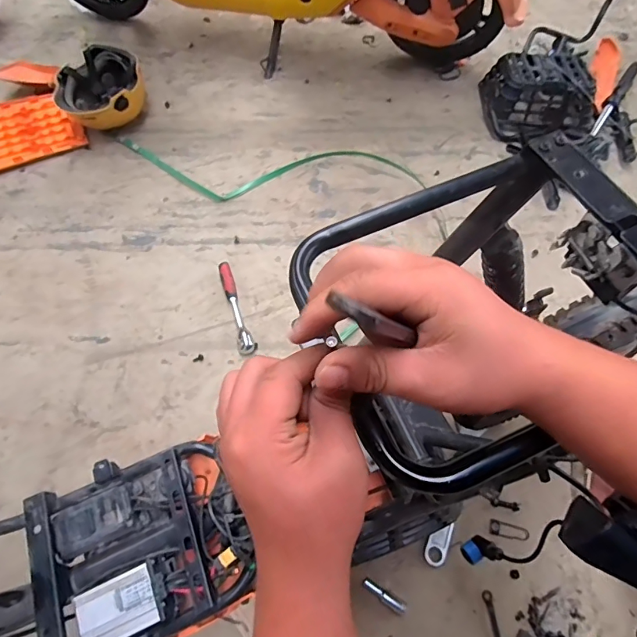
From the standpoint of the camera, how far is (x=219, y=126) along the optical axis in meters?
1.341

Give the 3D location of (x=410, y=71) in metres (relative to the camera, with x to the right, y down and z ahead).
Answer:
(0.309, -0.830, 1.485)

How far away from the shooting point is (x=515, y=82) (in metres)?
1.286

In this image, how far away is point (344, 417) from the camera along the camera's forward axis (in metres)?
0.246

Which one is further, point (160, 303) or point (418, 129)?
point (418, 129)

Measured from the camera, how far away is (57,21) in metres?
1.624

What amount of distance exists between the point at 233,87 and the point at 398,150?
579mm

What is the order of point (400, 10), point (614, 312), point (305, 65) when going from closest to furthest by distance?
1. point (614, 312)
2. point (400, 10)
3. point (305, 65)

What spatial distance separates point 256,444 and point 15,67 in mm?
1666

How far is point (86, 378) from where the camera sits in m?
0.953

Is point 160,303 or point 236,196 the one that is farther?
point 236,196

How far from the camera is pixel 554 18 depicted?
5.734ft

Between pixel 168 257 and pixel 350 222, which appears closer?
pixel 350 222

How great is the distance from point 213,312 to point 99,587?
1.965 feet

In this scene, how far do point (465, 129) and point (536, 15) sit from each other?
0.818 m

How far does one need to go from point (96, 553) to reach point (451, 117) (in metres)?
1.426

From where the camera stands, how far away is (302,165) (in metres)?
1.271

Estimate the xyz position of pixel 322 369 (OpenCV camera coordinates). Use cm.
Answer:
(0.2, 2.5, 21.7)

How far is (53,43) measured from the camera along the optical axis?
1.566m

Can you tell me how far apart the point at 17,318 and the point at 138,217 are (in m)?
0.376

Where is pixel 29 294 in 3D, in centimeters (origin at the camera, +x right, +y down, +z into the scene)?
(-68.8, -5.7, 105.3)

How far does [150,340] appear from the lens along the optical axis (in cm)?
100.0

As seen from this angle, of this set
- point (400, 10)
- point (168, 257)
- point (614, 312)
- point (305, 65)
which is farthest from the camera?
point (305, 65)
